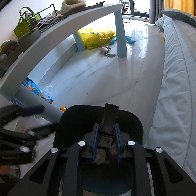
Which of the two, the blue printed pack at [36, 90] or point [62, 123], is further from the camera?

Looks like the blue printed pack at [36, 90].

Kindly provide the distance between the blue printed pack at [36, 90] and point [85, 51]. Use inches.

Estimated: 24.4 in.

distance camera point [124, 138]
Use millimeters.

Maybe 85 mm.

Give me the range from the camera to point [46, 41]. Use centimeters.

16.9 cm, roughly.

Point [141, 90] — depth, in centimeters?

Close to 52.4 cm.

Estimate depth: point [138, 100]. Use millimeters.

Somewhere near 500 mm.

